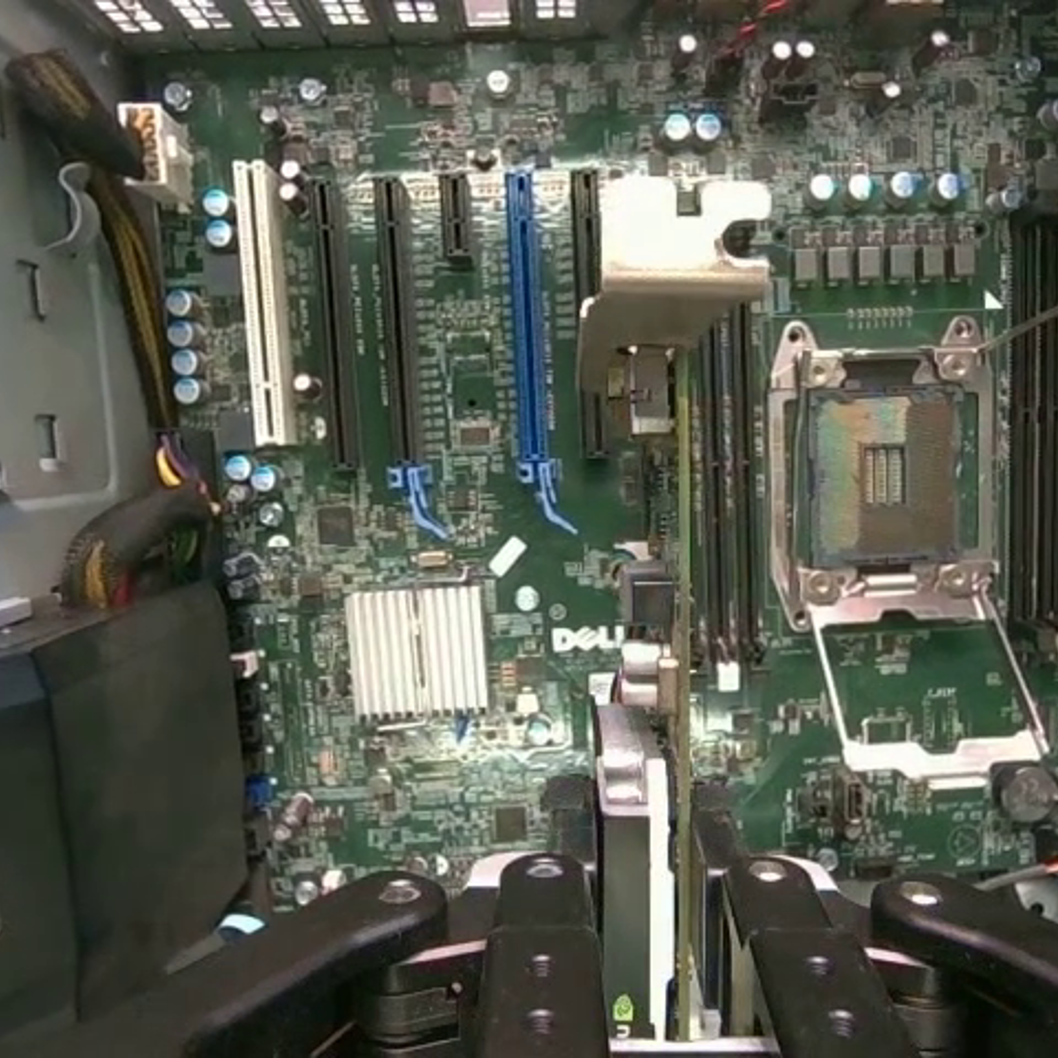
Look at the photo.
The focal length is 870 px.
i wonder if the empty CPU socket seen at 878,463 is wider than 13 cm
(A) No
(B) Yes
(A) No

Distance of the DELL lettering seen at 587,635 from the lens?
(A) 29.4 cm
(B) 50.1 cm
(A) 29.4 cm

